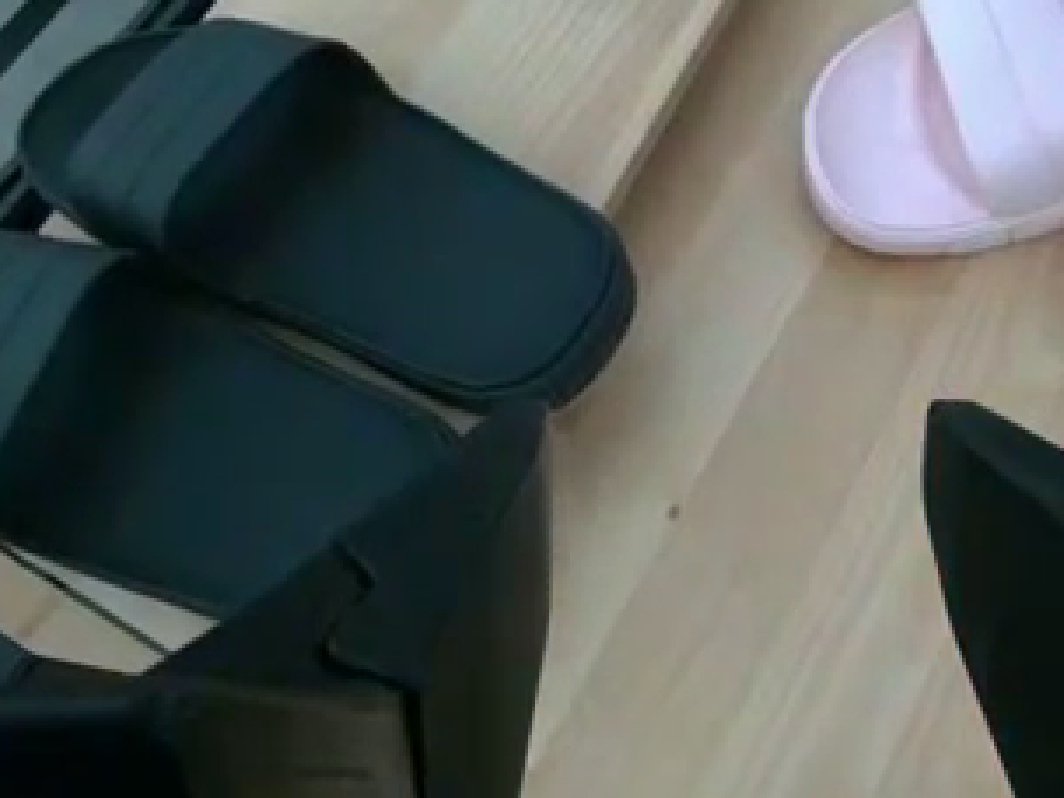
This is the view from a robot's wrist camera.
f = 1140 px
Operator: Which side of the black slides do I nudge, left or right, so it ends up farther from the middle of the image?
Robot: Right.
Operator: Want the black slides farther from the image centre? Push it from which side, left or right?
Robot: Right.
